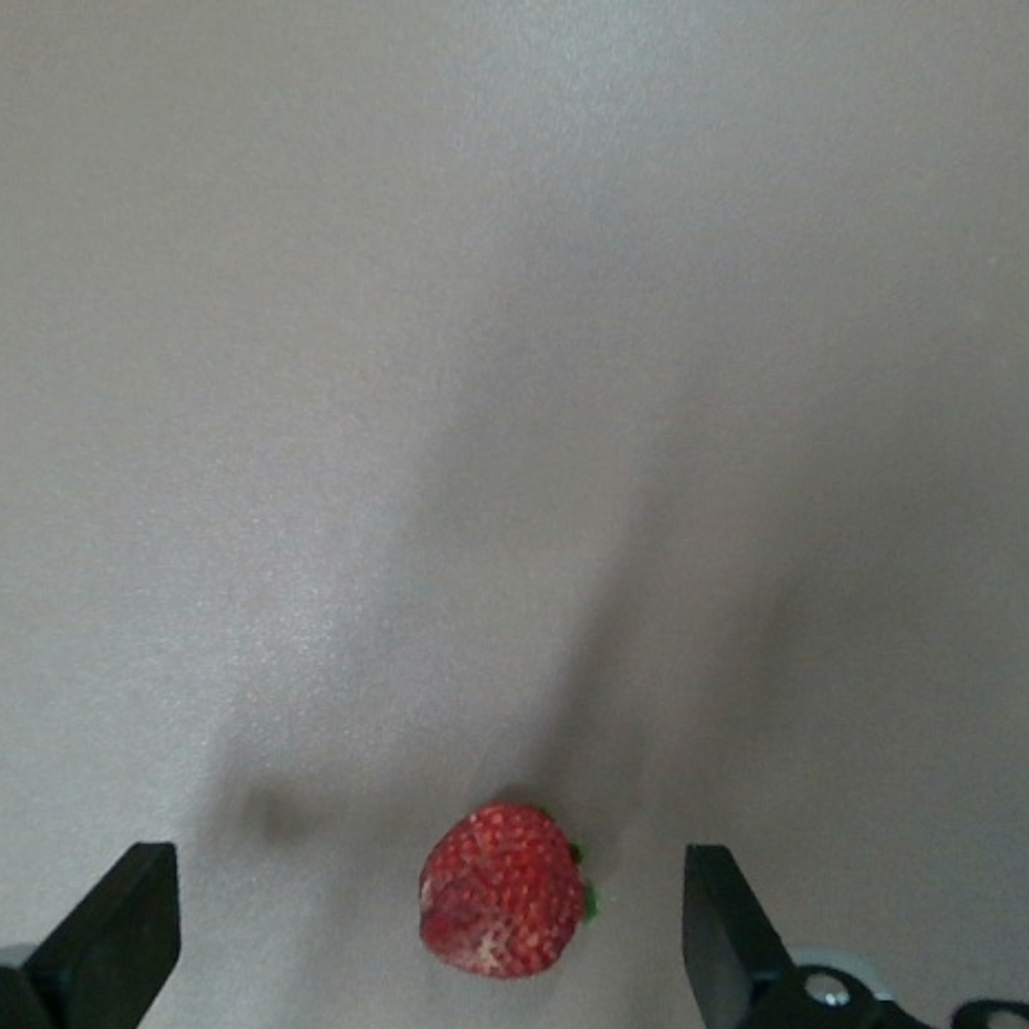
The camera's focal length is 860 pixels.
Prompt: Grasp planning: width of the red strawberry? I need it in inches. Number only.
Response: 1.3

